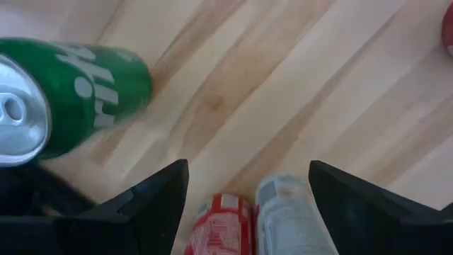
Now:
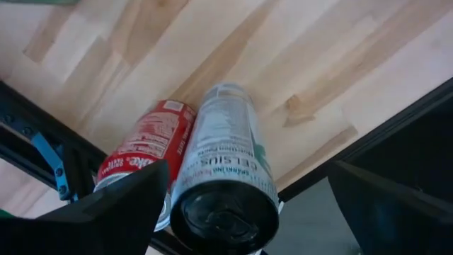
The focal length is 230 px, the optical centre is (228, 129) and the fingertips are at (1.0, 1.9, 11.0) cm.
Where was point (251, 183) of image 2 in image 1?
out of view
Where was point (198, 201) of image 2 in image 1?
out of view
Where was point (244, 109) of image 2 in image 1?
[311, 214]
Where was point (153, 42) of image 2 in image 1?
[208, 141]
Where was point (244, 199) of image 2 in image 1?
out of view
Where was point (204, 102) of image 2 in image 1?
[264, 201]
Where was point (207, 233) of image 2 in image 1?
out of view
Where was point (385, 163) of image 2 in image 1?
out of view
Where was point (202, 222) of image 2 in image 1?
out of view
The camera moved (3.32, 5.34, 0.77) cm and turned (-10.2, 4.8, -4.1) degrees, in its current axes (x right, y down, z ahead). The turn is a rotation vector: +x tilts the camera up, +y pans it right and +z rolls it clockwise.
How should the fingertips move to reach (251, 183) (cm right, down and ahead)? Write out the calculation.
Same point in image 1: out of view, so can't triangulate
Depth by eye ≈ 11.1 cm
Right of the camera = (x − centre x) × depth ÷ focal length = (251 − 228) × 11.1 ÷ 230 = 1.1 cm
Down from the camera = (y − centre y) × depth ÷ focal length = (183 − 129) × 11.1 ÷ 230 = 2.6 cm
From the fingertips = (right, down, depth) − fingertips = (1.1, 2.6, 11.1) − (1.0, 1.9, 11.0) = (0.1, 0.7, 0.1) cm
Between the fingers? yes
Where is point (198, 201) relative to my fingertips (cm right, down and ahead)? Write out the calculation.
Same point in image 1: out of view, so can't triangulate
Depth by eye ≈ 11.2 cm
Right of the camera = (x − centre x) × depth ÷ focal length = (198 − 228) × 11.2 ÷ 230 = -1.5 cm
Down from the camera = (y − centre y) × depth ÷ focal length = (201 − 129) × 11.2 ÷ 230 = 3.5 cm
From the fingertips = (right, down, depth) − fingertips = (-1.5, 3.5, 11.2) − (1.0, 1.9, 11.0) = (-2.5, 1.6, 0.2) cm
Between the fingers? maybe
